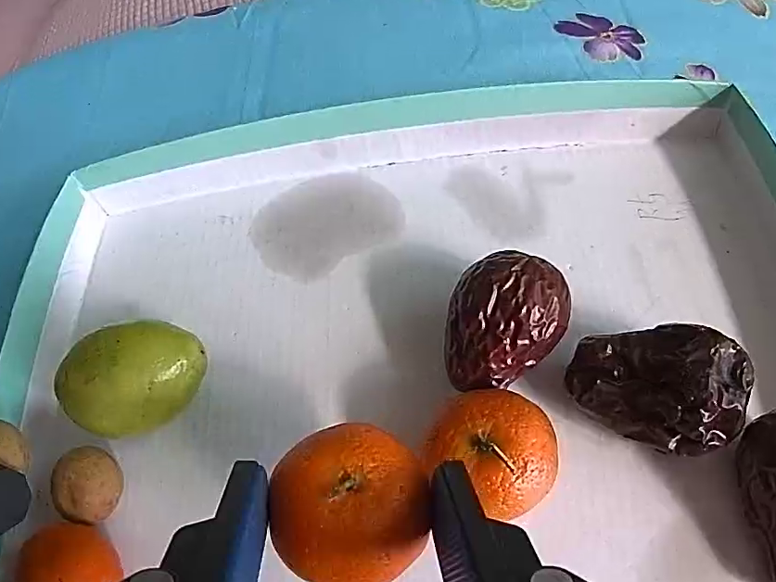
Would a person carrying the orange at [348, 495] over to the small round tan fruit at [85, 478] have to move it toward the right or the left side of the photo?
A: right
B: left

B

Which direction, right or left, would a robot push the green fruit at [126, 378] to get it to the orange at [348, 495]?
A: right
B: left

A

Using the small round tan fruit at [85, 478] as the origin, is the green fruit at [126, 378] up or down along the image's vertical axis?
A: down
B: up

B

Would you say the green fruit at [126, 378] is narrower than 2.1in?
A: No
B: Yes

B

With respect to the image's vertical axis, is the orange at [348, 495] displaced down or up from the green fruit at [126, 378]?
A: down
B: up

A

